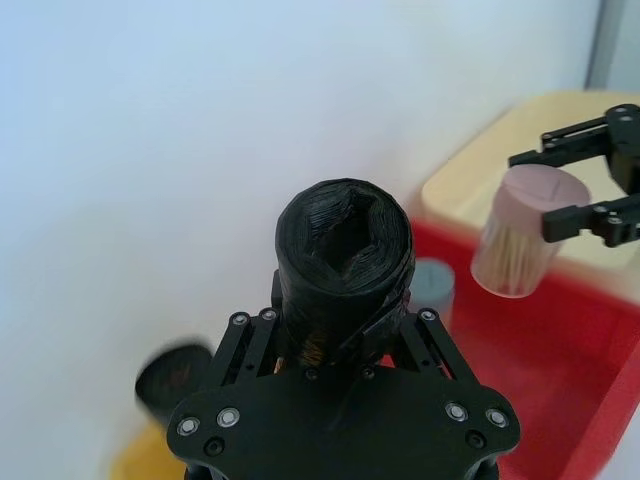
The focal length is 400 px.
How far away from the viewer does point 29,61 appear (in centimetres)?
18.7

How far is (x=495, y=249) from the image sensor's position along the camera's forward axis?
0.235 metres

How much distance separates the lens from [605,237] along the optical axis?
0.190 meters

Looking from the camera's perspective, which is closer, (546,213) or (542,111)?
(546,213)

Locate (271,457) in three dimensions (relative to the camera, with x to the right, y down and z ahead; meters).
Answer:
(-0.011, 0.051, 0.092)

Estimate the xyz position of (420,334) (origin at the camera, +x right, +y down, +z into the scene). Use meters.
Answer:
(0.037, 0.034, 0.143)

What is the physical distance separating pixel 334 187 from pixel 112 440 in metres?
0.265

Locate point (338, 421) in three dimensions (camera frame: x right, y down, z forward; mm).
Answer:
(5, 46, 100)

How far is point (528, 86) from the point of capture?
62.0 centimetres

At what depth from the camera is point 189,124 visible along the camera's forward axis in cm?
25.4

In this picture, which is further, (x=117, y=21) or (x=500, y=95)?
(x=500, y=95)

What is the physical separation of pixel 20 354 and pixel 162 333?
0.273 feet

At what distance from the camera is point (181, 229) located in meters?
0.268

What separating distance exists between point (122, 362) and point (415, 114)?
0.368 meters

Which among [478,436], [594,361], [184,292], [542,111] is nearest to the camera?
[478,436]

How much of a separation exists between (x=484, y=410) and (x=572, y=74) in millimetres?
896

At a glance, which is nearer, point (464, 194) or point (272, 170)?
point (272, 170)

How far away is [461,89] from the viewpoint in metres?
0.486

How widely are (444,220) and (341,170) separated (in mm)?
127

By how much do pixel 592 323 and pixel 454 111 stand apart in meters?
0.290

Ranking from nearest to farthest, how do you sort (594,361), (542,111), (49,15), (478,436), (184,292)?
(478,436) → (49,15) → (184,292) → (594,361) → (542,111)

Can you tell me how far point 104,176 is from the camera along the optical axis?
22.4 centimetres

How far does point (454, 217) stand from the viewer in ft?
1.339
